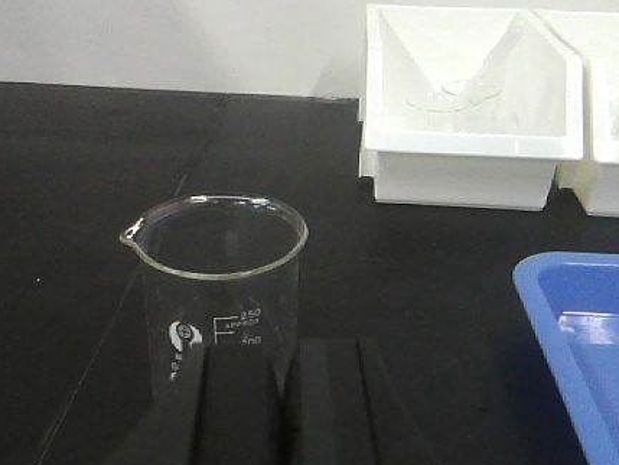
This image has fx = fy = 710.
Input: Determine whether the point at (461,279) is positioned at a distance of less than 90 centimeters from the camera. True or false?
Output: True.
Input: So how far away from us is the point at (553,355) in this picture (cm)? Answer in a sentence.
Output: The point at (553,355) lies at roughly 35.7 centimeters from the camera.
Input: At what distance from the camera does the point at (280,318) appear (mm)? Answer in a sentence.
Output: From the lens, the point at (280,318) is about 319 millimeters away.
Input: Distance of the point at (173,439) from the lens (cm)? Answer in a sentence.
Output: Measured from the camera, the point at (173,439) is 8.6 centimeters away.
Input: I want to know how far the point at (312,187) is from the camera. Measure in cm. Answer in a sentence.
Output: The z-distance from the camera to the point at (312,187) is 59.3 centimeters.
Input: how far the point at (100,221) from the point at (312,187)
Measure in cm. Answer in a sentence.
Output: The real-world distance between the point at (100,221) and the point at (312,187) is approximately 17.4 centimeters.
